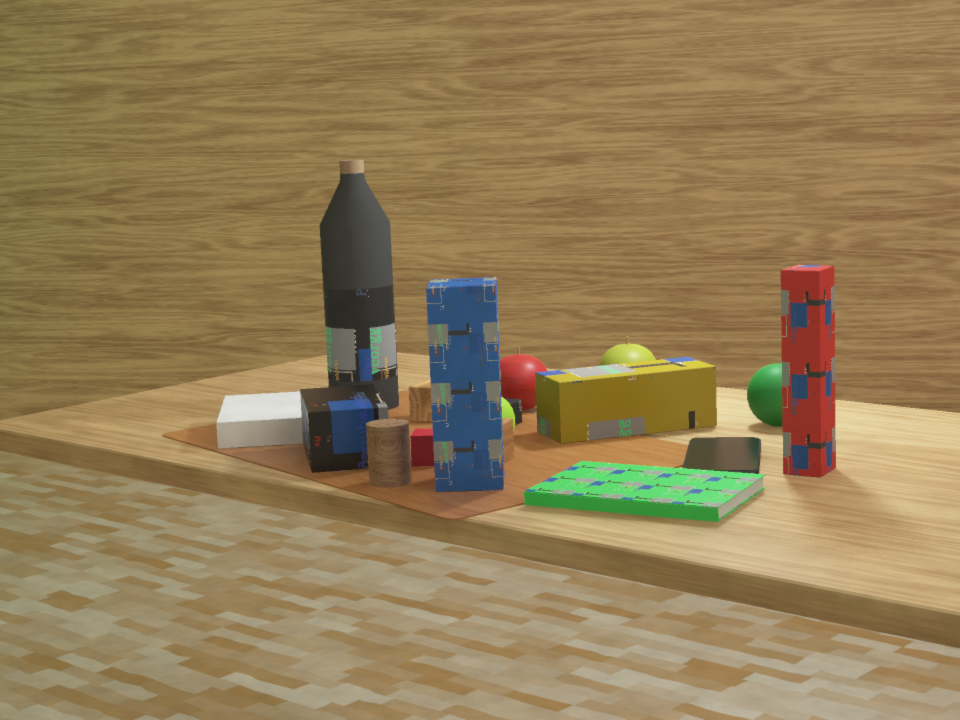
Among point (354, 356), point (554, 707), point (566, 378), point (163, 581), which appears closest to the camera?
point (566, 378)

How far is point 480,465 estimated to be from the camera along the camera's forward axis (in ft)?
5.651

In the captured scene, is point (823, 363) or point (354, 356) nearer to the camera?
point (823, 363)

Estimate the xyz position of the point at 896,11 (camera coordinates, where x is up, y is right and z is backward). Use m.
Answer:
(0.961, 1.148, -4.770)

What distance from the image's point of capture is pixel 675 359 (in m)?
2.030

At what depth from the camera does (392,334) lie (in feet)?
7.099

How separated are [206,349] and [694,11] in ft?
5.980

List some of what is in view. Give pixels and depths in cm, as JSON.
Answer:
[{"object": "bottle", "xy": [358, 287], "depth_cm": 212.7}, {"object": "cylinder", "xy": [389, 453], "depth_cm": 175.1}]

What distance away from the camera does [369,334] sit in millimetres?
2138

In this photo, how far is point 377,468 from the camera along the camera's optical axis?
1.757 meters

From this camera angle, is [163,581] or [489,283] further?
[163,581]

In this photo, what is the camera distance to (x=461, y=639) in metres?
3.406

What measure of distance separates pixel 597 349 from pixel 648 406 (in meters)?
3.178

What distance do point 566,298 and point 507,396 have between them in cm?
304.1

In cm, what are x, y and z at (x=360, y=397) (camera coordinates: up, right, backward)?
(-4.1, -13.1, -189.6)

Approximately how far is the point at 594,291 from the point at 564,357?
220mm

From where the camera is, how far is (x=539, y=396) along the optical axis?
77.87 inches

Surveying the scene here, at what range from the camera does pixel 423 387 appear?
2.070 m
